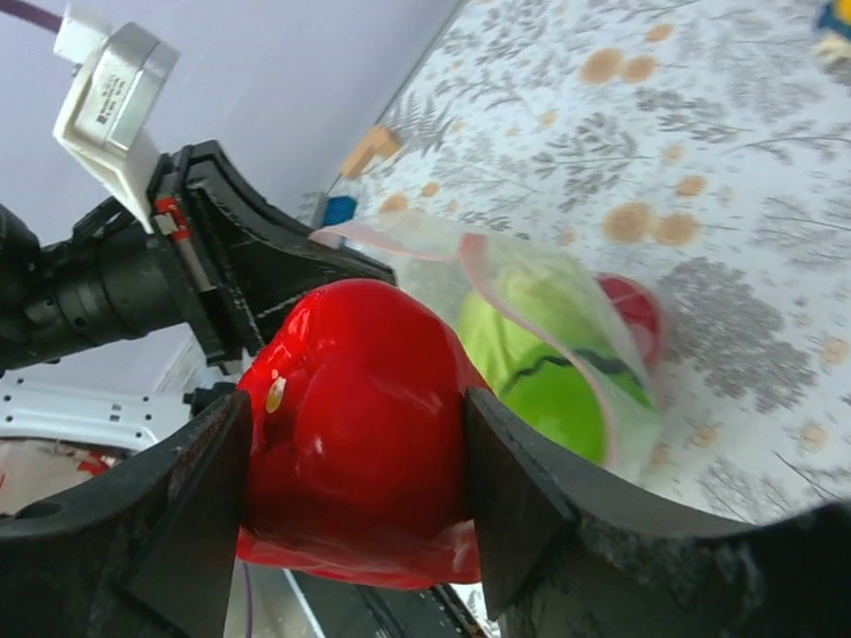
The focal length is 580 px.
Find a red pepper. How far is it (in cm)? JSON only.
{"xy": [357, 382], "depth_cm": 12.4}
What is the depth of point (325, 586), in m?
0.573
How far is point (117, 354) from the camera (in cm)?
84.8
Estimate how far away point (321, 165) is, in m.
0.849
